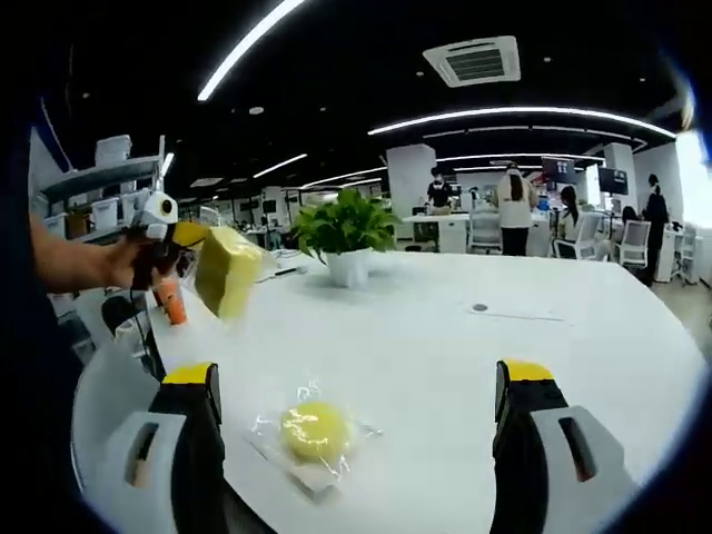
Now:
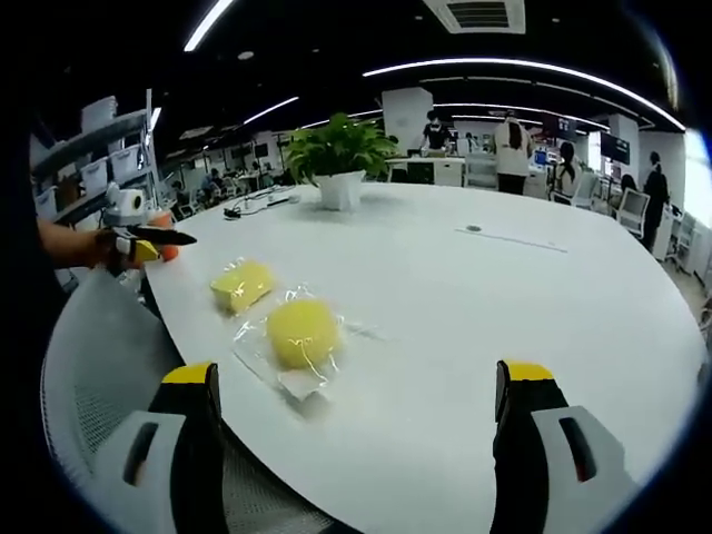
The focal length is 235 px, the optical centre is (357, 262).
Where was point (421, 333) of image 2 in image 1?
[425, 430]
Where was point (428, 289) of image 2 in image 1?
[434, 384]
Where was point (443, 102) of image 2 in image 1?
[445, 157]
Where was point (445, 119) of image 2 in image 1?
[448, 173]
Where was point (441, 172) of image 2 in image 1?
[445, 231]
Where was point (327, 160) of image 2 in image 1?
[335, 238]
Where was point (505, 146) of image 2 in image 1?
[507, 199]
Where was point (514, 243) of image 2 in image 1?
[519, 320]
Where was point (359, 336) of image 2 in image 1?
[368, 434]
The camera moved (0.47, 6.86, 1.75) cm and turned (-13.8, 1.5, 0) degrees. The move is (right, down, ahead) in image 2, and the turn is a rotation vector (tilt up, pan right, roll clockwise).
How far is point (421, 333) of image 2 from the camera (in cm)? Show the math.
Same point in image 1: (425, 430)
Lens distortion: too large to triangulate
Depth by eye ≈ 26.4 cm
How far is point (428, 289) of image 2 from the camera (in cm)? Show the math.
Same point in image 1: (434, 384)
Lens distortion: too large to triangulate
Depth by eye ≈ 33.9 cm
